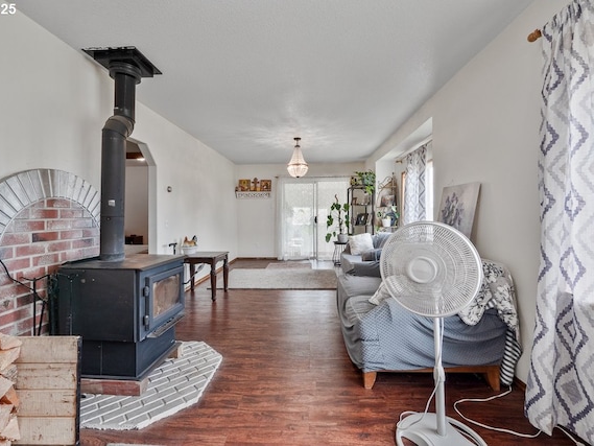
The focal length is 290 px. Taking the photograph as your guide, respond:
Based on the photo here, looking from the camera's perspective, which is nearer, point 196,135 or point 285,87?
point 285,87

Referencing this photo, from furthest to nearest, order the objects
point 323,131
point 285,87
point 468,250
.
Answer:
point 323,131 > point 285,87 > point 468,250

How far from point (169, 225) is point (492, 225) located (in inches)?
140

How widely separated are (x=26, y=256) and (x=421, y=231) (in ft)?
7.55

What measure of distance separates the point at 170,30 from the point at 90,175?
1281 mm

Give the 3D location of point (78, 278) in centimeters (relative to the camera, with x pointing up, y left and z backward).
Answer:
(-34, 135, -183)

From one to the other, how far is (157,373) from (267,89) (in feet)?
8.59

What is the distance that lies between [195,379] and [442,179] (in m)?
2.83

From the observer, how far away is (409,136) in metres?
3.93

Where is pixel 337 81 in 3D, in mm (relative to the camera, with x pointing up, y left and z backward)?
(1308, -380, -2693)

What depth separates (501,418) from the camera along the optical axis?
1.62 meters

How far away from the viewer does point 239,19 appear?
72.0 inches

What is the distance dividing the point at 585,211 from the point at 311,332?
2.21 m

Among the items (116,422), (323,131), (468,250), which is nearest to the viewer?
(468,250)

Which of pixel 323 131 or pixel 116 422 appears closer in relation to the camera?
pixel 116 422

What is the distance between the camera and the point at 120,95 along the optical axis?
7.30ft

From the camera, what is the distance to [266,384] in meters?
1.97

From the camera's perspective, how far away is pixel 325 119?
3.78m

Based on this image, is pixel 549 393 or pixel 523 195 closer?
pixel 549 393

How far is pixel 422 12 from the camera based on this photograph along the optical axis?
1758 mm

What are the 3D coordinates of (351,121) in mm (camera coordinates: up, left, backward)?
(1361, -733, -3896)

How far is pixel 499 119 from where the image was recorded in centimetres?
205

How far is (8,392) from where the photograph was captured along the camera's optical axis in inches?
54.3
